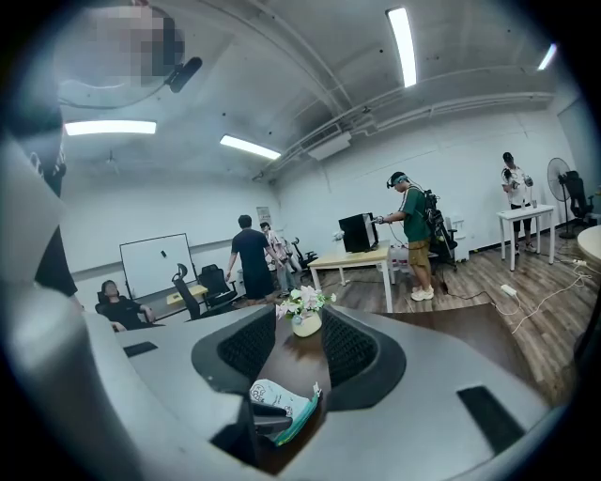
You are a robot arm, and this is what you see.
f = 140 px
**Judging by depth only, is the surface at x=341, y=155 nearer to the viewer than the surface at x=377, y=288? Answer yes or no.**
No.

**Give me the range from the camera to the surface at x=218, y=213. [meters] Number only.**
3.00

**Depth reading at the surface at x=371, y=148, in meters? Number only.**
2.66

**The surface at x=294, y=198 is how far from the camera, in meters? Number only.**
4.12

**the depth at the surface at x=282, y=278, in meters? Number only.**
2.78

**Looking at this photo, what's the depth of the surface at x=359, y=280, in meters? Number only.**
2.64

